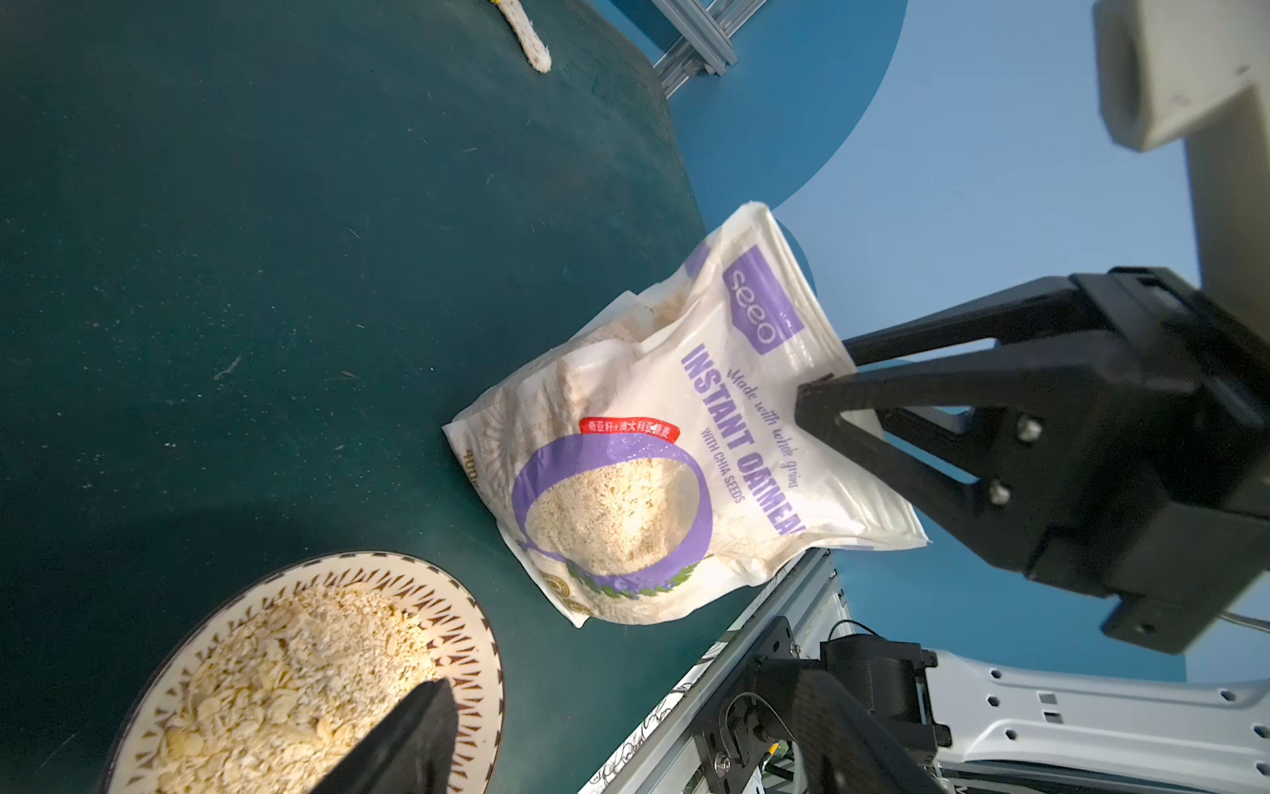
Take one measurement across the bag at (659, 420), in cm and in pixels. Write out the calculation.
Physical span ≈ 13.1 cm
Edges: (601, 312), (749, 585)
Span in pixels = √((749 - 601)² + (585 - 312)²) = 311 px
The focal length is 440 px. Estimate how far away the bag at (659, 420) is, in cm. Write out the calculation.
Distance = focal length × physical span / span in pixels = 440 × 13.1 / 311 = 18.5 cm
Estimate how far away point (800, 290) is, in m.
0.150
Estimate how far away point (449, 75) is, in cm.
32.6
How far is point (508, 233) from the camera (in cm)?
33.1
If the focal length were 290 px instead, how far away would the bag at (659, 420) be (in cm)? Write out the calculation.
Distance = focal length × physical span / span in pixels = 290 × 13.1 / 311 = 12.2 cm
